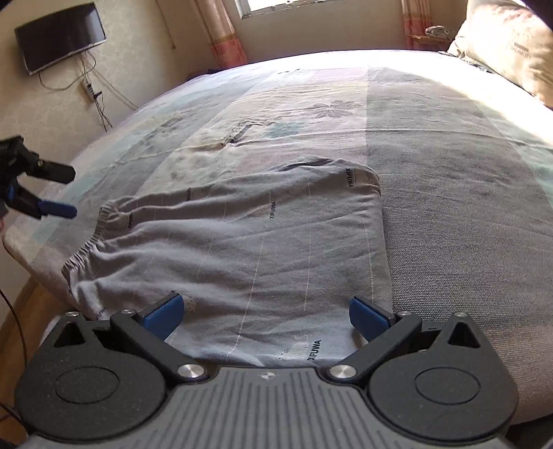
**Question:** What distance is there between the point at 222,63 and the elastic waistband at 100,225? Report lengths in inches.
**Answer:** ~103.1 in

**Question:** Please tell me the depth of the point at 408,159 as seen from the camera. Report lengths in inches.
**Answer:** ~10.1 in

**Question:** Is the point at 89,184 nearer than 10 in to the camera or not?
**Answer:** no

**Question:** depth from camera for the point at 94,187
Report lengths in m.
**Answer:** ~0.484 m

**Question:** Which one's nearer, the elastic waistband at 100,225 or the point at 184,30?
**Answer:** the elastic waistband at 100,225

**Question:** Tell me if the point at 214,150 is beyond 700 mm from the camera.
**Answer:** no

